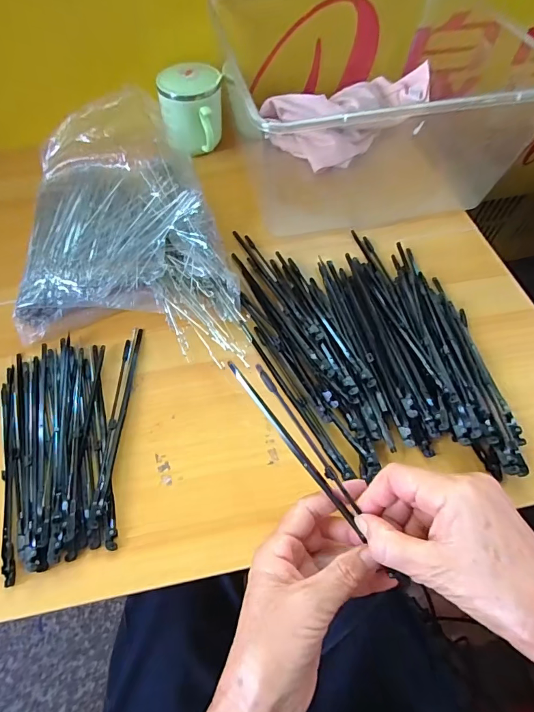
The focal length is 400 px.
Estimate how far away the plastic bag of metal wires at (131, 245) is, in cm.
41.3
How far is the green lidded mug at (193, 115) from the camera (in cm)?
50.2
